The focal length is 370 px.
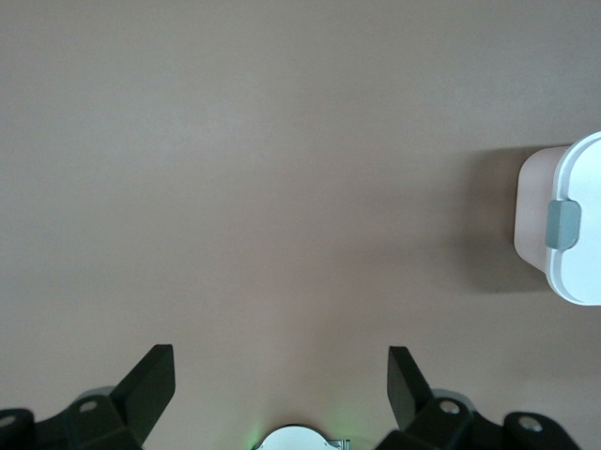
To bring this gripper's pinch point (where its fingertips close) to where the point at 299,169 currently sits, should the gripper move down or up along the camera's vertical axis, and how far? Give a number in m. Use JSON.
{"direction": "up", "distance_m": 0.163}

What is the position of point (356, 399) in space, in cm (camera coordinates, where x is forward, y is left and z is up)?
(70.3, -10.3, -33.2)

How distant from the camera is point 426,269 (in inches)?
25.50

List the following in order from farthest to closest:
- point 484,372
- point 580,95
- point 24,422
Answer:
point 484,372, point 580,95, point 24,422

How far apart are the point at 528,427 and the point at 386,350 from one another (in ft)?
2.04

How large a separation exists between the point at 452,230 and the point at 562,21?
36.4 centimetres

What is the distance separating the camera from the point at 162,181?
0.62 metres

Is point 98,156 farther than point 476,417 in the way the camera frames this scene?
Yes

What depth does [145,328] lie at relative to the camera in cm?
67.5

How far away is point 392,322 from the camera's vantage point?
2.194 ft

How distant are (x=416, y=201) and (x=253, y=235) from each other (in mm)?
288

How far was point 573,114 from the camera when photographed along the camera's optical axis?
1.943ft

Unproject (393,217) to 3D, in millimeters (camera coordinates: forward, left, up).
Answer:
(629, -156, 21)

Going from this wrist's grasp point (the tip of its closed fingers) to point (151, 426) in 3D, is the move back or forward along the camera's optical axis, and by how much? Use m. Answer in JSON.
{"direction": "back", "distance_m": 0.036}

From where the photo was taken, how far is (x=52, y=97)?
593 millimetres

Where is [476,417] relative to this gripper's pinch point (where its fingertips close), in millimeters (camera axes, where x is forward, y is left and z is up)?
(-58, -61, 7)

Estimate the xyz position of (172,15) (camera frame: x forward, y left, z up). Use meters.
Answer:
(0.567, 0.206, 0.336)

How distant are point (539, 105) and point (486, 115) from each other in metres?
0.09

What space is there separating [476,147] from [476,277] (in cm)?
22.8

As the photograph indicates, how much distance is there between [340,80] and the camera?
23.02 inches

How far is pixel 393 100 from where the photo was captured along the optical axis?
1.937ft

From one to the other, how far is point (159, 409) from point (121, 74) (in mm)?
600

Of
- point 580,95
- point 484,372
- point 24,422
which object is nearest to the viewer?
point 24,422

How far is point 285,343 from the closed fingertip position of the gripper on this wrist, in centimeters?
53.8

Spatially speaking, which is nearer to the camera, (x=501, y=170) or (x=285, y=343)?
(x=501, y=170)

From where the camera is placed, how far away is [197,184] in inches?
24.41
